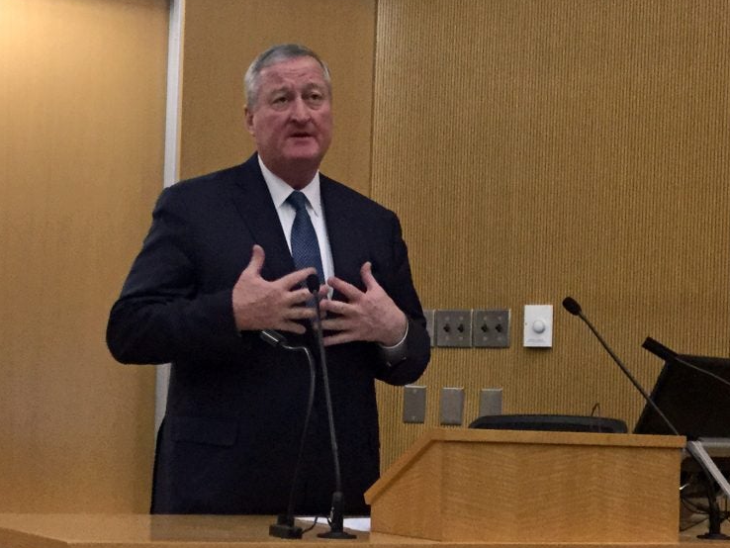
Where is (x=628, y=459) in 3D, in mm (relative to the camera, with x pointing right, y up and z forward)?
(419, -295, 2039)

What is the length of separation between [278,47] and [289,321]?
80cm

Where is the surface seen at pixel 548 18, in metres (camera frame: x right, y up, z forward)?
(0.61, 0.84, 4.23)

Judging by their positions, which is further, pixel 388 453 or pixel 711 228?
pixel 388 453

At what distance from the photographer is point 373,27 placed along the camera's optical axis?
188 inches

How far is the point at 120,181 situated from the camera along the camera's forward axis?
4.47 meters

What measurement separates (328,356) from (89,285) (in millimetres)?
1926

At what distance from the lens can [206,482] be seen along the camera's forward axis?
8.33ft

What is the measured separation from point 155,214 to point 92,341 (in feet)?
5.72

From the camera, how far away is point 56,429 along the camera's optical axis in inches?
170

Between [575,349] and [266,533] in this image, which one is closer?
[266,533]

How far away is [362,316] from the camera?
2.51 meters

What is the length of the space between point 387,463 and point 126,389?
3.13ft

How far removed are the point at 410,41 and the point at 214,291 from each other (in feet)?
7.29

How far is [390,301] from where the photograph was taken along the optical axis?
101 inches

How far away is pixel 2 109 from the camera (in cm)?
431

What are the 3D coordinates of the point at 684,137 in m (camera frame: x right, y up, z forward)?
(0.94, 0.41, 3.80)

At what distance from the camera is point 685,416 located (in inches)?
93.6

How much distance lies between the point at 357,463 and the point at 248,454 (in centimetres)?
24

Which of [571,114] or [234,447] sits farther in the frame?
[571,114]

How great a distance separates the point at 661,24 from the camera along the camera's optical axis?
3902 mm

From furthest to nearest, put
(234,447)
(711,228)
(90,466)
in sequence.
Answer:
(90,466) > (711,228) > (234,447)

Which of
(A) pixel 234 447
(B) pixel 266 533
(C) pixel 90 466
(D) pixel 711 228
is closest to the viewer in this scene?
(B) pixel 266 533
